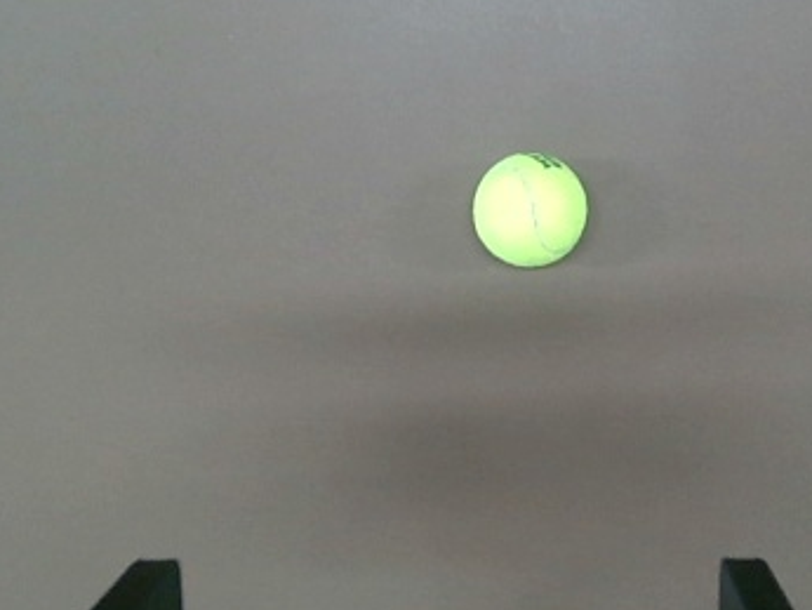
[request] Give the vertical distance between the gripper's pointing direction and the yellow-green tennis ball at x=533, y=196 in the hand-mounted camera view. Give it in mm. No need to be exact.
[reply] 50mm up.
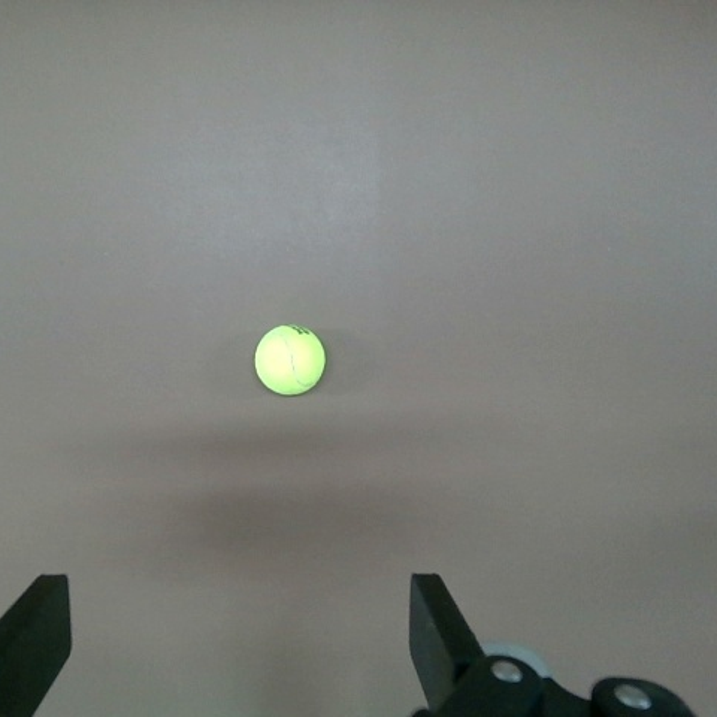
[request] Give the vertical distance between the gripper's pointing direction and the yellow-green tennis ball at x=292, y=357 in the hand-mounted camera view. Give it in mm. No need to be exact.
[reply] 37mm up.
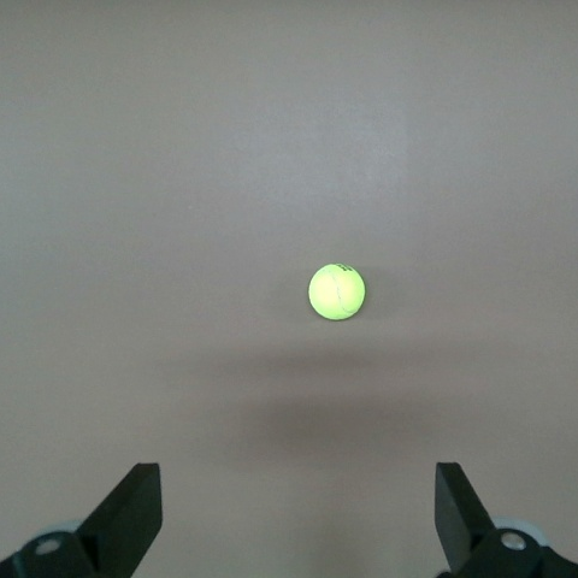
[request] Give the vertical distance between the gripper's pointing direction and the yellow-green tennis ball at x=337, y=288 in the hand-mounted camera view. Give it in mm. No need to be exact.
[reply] 37mm up.
